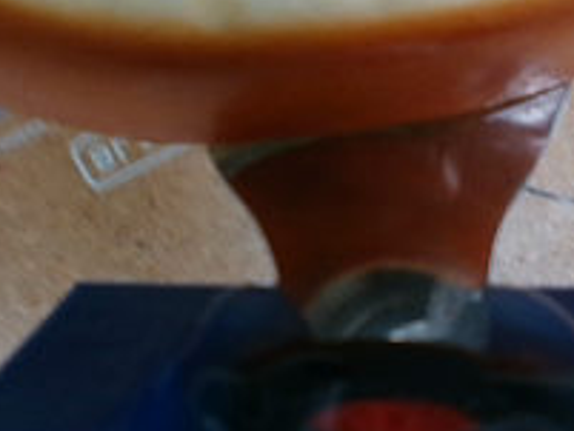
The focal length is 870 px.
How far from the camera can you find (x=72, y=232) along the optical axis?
0.769 ft

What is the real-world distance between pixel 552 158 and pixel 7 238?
0.153m

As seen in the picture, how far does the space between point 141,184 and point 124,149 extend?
1.0 cm

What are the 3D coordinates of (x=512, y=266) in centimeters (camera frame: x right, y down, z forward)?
(6.4, 1.5, 24.9)

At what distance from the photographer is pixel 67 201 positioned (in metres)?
0.235

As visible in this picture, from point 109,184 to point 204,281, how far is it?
3.7cm

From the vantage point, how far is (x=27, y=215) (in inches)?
9.18

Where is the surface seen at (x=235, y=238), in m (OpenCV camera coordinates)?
(-0.014, 0.006, 0.240)

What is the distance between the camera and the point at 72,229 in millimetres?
234

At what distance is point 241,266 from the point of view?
0.786 feet

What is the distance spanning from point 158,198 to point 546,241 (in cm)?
11.1

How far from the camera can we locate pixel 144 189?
0.778 ft

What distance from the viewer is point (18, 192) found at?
0.765ft

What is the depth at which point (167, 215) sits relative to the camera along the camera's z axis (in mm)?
238

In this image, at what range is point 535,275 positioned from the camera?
0.249 m

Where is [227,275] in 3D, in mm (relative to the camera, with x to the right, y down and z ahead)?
(-16, 16, 239)
